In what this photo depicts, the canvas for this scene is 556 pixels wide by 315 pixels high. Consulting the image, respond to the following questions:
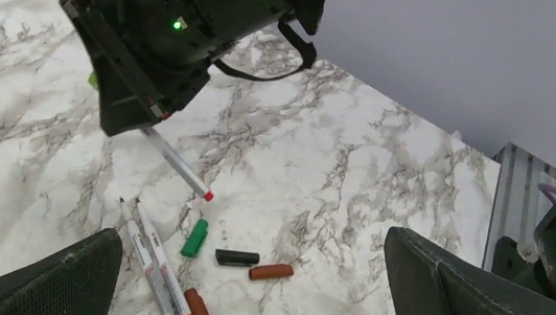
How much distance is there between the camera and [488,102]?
69.6 cm

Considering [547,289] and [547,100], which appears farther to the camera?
[547,100]

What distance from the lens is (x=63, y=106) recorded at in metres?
0.485

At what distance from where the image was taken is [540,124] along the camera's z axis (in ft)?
2.235

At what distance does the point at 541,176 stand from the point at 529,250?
190 millimetres

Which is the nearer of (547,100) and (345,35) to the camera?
(547,100)

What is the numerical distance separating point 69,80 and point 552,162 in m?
0.698

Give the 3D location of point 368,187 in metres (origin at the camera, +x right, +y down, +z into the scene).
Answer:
(0.111, 0.038, 0.556)

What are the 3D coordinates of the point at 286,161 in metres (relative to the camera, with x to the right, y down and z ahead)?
(0.011, 0.006, 0.540)

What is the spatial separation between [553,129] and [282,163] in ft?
1.420

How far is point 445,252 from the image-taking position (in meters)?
0.116

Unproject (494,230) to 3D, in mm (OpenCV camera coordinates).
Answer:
(279, 95, 578)

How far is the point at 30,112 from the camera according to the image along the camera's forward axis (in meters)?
0.465

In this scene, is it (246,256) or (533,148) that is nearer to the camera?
(246,256)

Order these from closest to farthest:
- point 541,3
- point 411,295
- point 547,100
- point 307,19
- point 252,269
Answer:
1. point 411,295
2. point 307,19
3. point 252,269
4. point 541,3
5. point 547,100

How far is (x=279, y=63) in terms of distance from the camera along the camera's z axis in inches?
26.56

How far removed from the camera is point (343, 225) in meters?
0.500

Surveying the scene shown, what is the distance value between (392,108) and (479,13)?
0.568ft

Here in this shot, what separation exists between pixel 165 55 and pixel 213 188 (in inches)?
8.28

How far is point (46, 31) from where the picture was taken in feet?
1.830

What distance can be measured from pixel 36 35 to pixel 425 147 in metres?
0.531

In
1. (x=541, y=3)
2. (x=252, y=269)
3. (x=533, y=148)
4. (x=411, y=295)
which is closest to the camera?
(x=411, y=295)

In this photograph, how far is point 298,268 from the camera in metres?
0.444
